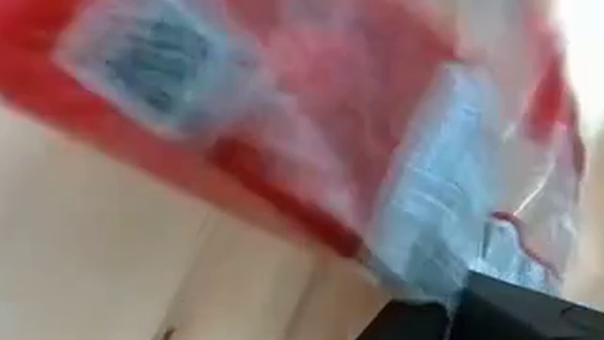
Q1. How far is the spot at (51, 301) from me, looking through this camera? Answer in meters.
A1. Approximately 0.145 meters

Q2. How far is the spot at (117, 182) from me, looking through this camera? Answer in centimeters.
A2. Approximately 15.5 centimeters

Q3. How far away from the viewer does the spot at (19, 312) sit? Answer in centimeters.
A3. Approximately 14.1 centimeters

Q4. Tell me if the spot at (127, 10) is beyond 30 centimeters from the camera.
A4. No

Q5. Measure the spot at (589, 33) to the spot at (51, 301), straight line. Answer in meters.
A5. Approximately 0.194 meters

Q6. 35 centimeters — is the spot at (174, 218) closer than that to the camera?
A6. Yes

